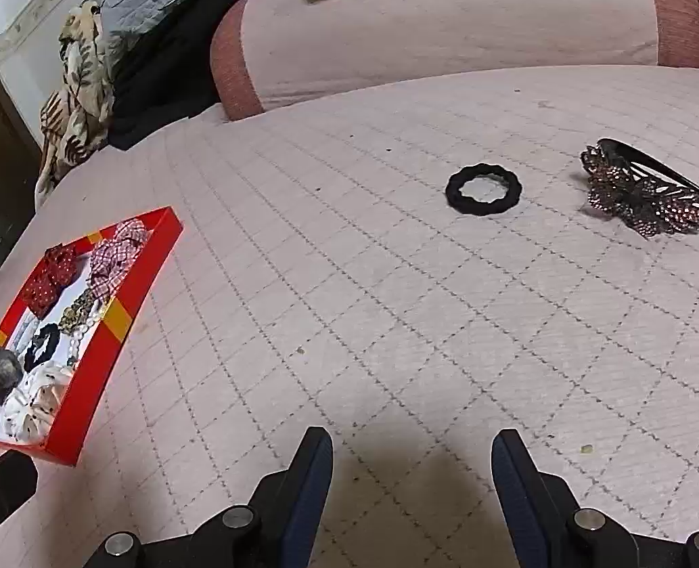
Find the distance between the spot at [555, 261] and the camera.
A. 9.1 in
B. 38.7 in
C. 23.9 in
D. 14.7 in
A
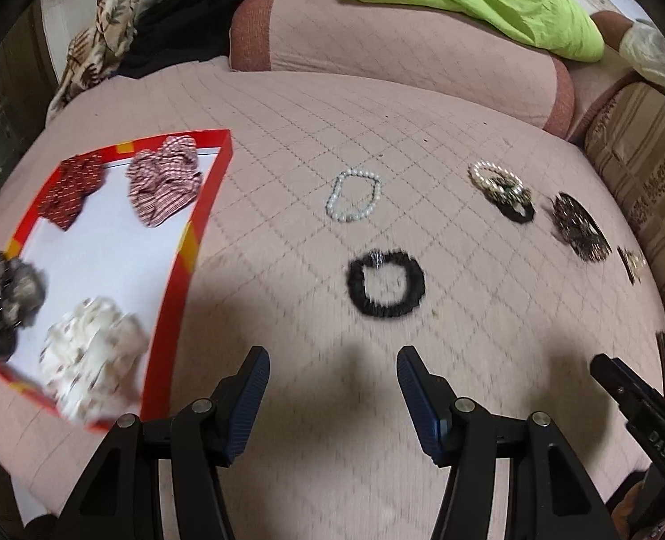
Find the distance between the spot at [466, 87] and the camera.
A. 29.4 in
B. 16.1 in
B
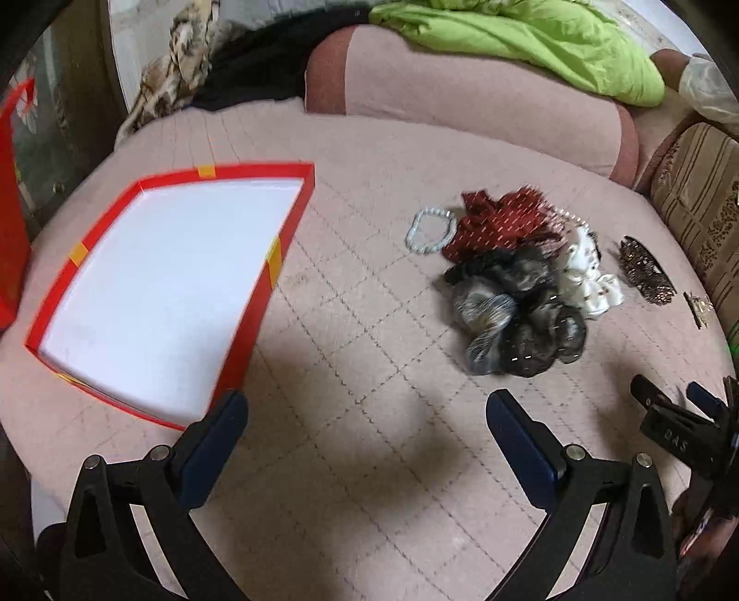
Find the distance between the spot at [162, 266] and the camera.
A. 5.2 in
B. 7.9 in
B
